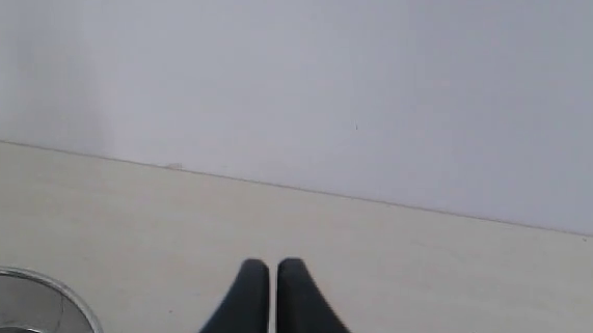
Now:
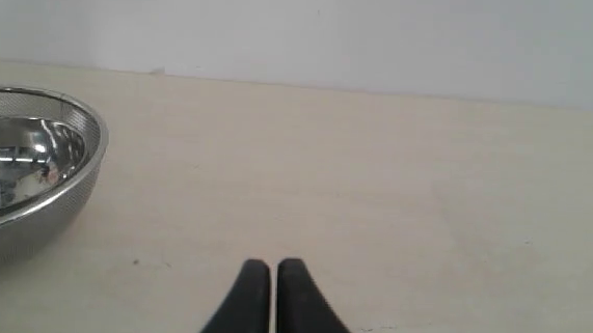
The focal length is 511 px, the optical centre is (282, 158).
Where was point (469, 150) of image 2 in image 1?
[518, 323]
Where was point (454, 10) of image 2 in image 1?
[511, 145]
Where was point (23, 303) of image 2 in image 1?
out of view
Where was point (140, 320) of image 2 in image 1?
out of view
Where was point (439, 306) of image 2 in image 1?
out of view
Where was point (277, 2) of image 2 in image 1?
[309, 121]
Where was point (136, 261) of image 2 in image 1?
out of view
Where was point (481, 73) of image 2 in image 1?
[534, 204]
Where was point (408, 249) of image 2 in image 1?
out of view
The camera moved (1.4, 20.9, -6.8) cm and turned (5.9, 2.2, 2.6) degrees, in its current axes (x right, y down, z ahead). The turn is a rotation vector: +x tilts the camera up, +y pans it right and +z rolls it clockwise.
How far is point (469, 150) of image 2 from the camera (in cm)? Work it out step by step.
In image 1: (518, 323)
Lens distortion: small
With the camera's turn undone = (518, 323) rotated by (-5.9, -2.2, -2.6) degrees = (512, 369)
Disparity in y = 369 − 150 = 219 px
Pixels from centre = 369 − 158 = 211 px
Depth = (focal length × move down − pixels from centre × move ahead) / disparity = (511 × 20.9 − 211 × (-6.8)) / 219 = (10679.9 − (-1434.8)) / 219 = 12114.7 / 219 = 55.3 cm
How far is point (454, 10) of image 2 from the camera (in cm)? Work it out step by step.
In image 1: (511, 145)
Lens distortion: small
With the camera's turn undone = (511, 145) rotated by (-5.9, -2.2, -2.6) degrees = (489, 188)
Disparity in y = 188 − 10 = 178 px
Pixels from centre = 188 − 158 = 30 px
Depth = (focal length × move down − pixels from centre × move ahead) / disparity = (511 × 20.9 − 30 × (-6.8)) / 178 = (10679.9 − (-204)) / 178 = 10883.9 / 178 = 61.1 cm
